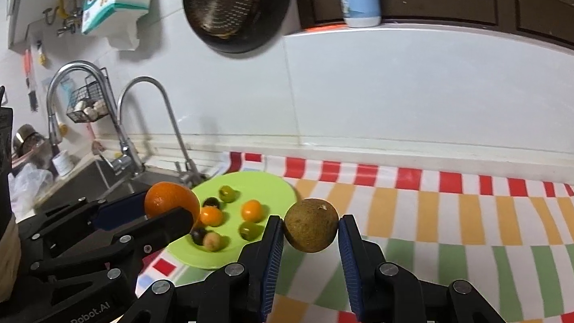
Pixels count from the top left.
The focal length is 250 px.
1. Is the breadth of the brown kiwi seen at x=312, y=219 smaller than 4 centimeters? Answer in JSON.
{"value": true}
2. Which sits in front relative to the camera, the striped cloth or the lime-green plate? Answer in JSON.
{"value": "striped cloth"}
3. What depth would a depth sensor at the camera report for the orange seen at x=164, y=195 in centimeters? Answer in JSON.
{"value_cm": 14.3}
